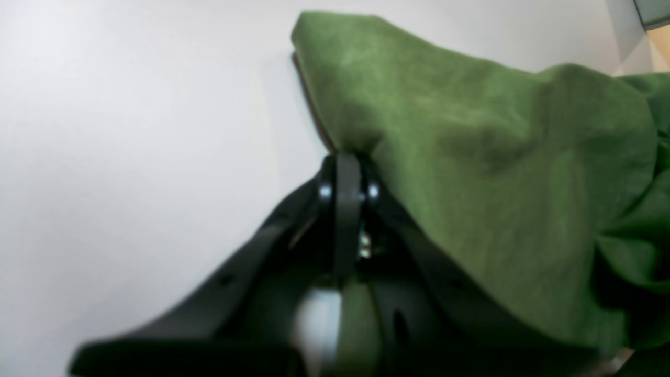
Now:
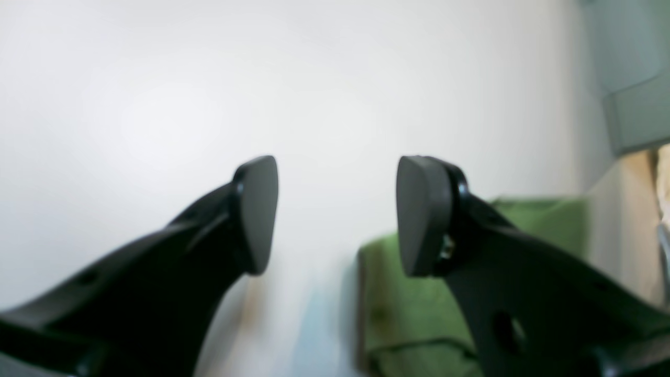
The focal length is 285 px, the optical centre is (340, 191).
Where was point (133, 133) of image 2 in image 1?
out of view
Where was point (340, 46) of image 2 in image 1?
out of view
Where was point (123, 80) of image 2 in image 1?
out of view
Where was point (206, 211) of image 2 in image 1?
on the gripper
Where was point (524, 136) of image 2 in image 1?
out of view
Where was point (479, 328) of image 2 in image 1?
on the gripper
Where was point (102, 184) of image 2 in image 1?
out of view
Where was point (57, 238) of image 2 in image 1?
out of view
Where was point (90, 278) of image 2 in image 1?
on the gripper
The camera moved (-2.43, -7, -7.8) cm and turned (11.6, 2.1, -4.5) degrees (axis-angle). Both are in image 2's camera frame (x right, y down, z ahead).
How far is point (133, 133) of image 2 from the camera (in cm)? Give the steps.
Match in image 1: out of view, so can't triangulate
Depth by eye ≈ 13.9 cm
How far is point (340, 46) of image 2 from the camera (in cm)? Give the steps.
Match in image 1: out of view, so can't triangulate
Depth by eye ≈ 20.7 cm
